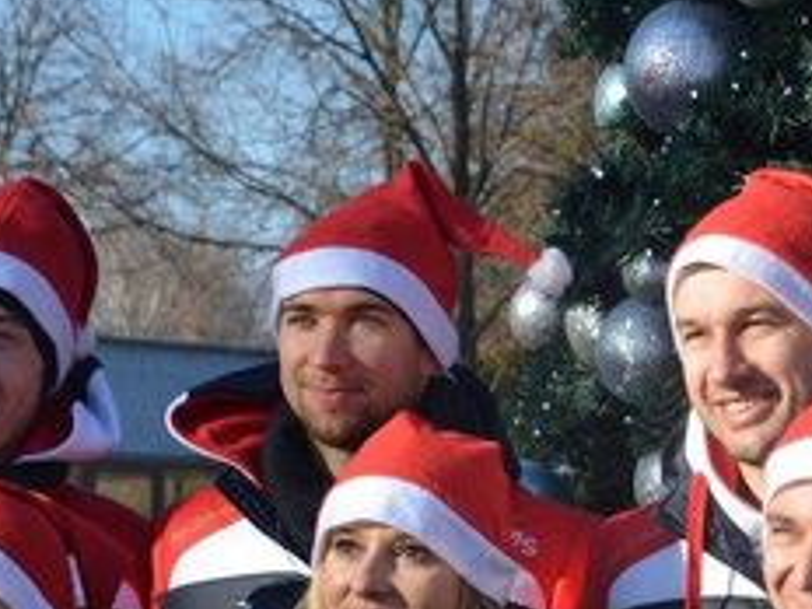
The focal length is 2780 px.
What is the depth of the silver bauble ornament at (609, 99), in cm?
849.2
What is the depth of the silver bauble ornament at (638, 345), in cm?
791.4
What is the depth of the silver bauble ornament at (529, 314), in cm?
866.4
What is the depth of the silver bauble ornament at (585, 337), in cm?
843.0
